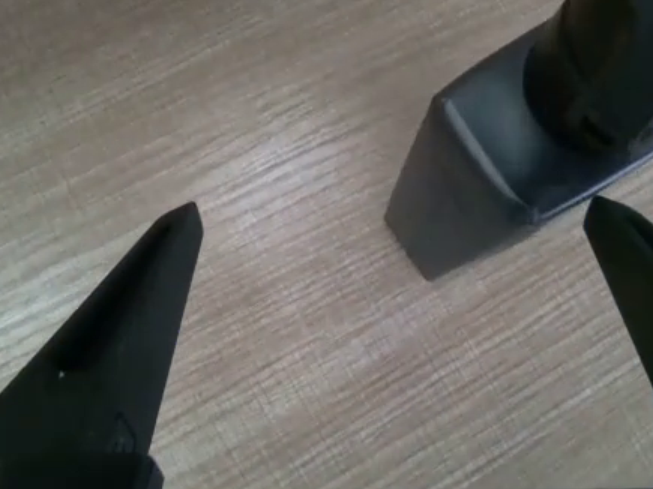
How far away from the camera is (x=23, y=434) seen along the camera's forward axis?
2.73 inches

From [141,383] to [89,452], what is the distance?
0.020 m

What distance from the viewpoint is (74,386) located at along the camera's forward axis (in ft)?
0.248

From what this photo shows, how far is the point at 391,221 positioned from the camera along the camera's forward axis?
0.684 feet

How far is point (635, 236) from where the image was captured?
3.90 inches

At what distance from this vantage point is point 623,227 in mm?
103

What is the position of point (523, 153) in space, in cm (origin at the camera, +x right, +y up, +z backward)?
(4.4, 2.0, -10.7)

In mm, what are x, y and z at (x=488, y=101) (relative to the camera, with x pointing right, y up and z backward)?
(37, 32, -108)

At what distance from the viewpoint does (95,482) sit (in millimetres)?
62

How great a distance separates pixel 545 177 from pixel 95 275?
0.185m

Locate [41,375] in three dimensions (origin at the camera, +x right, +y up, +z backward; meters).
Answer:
(-0.044, -0.020, -0.078)

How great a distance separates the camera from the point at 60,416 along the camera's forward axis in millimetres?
71

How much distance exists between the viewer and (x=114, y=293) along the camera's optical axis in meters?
0.093

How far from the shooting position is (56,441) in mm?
68

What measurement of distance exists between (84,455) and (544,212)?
9.7 centimetres
